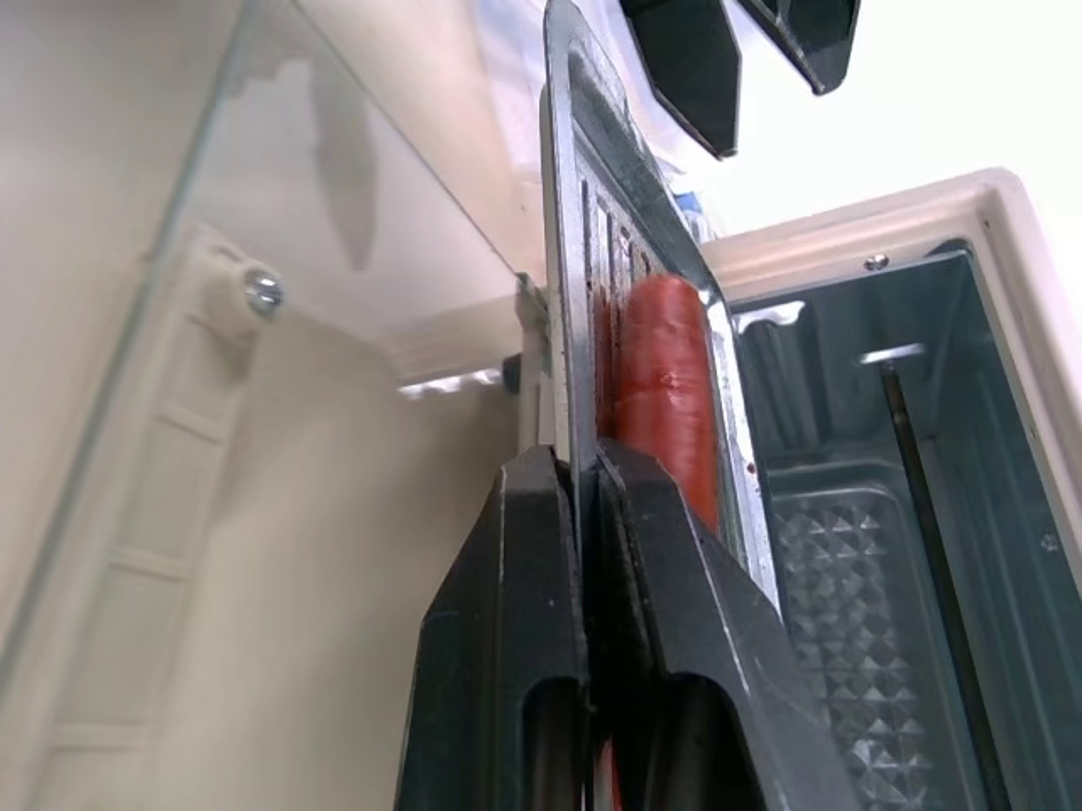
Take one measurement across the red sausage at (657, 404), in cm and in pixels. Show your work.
Actual size ~ 1.8 cm
Edge pixels: (616, 406), (713, 403)
Size in the image = sqrt((713 - 616)**2 + (406 - 403)**2) = 97 px
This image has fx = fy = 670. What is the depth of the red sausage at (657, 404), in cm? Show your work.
Distance from the camera = focal length * actual size / size in the image = 670 * 1.8 / 97 = 12.4 cm
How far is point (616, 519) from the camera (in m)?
0.074
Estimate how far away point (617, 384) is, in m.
0.125
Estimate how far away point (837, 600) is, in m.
0.322
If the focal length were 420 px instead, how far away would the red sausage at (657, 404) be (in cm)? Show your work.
Distance from the camera = focal length * actual size / size in the image = 420 * 1.8 / 97 = 7.8 cm
